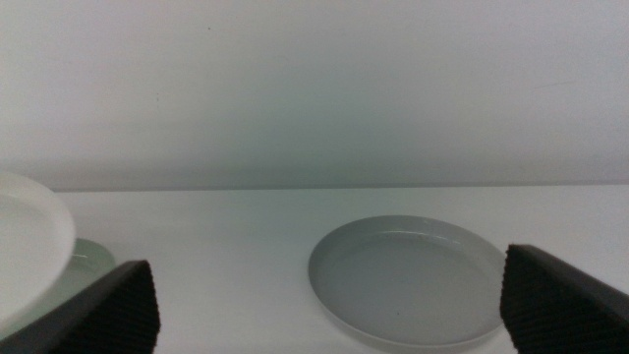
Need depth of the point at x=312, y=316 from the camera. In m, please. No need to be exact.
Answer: 0.39m
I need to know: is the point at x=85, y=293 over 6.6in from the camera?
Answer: nope
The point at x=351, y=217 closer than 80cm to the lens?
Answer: yep
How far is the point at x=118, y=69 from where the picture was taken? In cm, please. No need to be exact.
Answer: 60cm
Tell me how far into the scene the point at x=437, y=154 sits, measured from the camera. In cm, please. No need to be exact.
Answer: 66cm
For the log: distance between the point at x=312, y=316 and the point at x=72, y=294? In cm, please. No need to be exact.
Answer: 22cm
